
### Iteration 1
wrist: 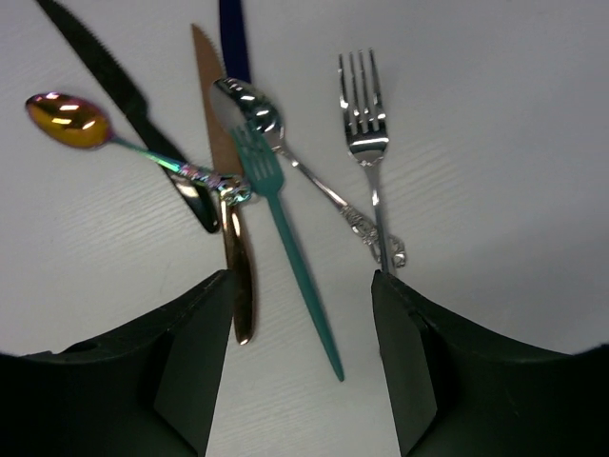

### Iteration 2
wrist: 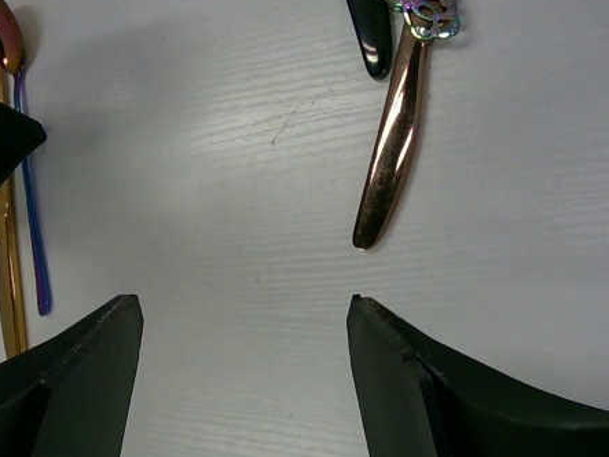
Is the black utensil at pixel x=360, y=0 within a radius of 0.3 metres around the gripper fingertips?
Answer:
Yes.
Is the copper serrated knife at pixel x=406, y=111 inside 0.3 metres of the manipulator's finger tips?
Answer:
Yes.
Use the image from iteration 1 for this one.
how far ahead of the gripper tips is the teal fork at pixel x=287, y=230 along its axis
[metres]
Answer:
Roughly 0.075 metres ahead of the tips.
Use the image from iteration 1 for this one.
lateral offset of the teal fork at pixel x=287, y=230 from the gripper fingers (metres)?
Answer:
Something like 0.010 metres to the left.
